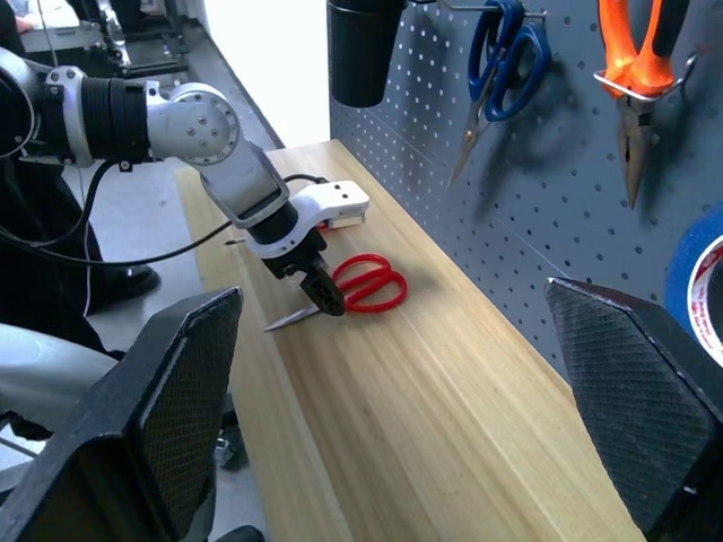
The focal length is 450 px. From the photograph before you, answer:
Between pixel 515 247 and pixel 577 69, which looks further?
pixel 515 247

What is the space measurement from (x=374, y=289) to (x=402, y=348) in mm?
86

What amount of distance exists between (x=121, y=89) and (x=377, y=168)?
1.354 ft

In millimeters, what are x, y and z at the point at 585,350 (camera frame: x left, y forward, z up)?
(-45, 87, -16)

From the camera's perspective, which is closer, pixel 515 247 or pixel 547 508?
pixel 547 508

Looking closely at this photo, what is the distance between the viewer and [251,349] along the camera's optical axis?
44.5 centimetres

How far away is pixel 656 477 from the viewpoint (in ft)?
0.221

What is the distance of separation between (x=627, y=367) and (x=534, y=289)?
1.201ft

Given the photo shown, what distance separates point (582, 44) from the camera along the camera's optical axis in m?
0.303

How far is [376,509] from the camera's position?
1.087 feet

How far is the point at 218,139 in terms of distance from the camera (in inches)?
13.06

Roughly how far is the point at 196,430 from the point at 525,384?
0.392m

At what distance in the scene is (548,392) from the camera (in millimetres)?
405

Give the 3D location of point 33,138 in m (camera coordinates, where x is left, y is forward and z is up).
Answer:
(0.217, 0.293, 0.088)

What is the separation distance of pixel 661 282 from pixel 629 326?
0.276 metres

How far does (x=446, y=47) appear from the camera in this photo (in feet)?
1.444

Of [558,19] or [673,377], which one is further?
[558,19]

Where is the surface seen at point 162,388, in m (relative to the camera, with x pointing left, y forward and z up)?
(0.028, 0.064, -0.017)

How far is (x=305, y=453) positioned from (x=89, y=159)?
28.0 cm

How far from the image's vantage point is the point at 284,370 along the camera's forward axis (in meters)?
0.425

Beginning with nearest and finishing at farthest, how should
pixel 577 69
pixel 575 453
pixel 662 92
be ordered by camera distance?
pixel 662 92 → pixel 577 69 → pixel 575 453

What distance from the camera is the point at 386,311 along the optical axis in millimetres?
485

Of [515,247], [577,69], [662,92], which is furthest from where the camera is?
[515,247]
